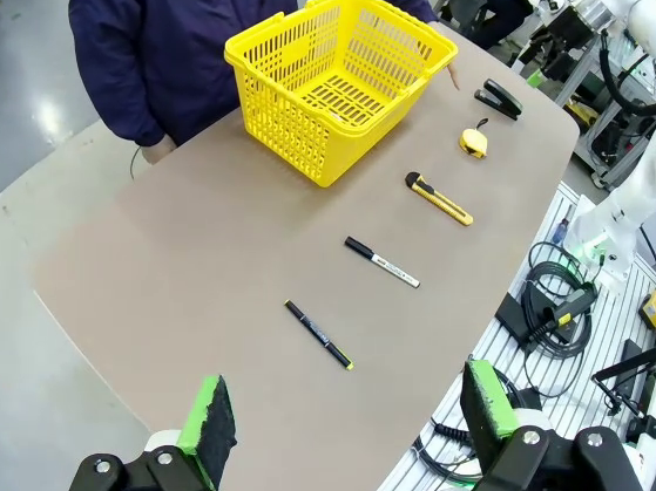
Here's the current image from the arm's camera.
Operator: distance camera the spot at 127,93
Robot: 26.3 inches
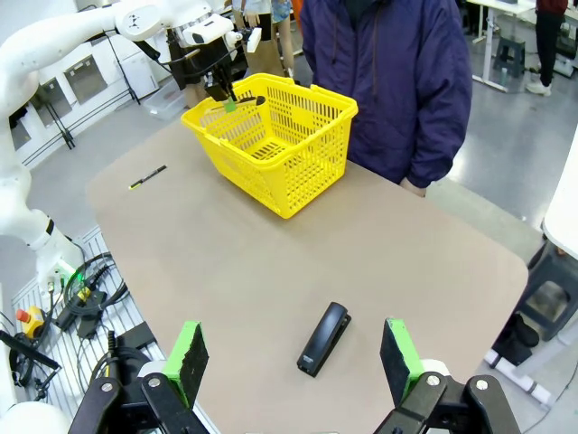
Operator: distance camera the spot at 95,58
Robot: 129.0 inches
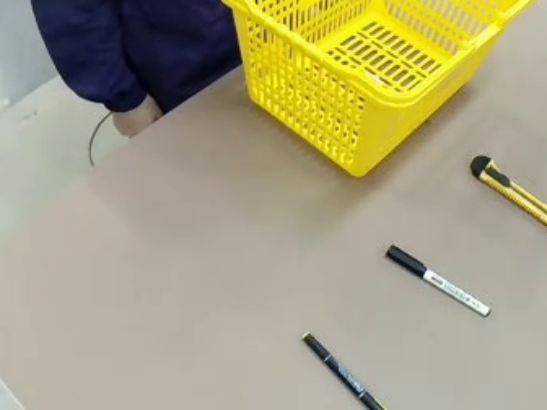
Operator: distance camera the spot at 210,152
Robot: 28.4 inches
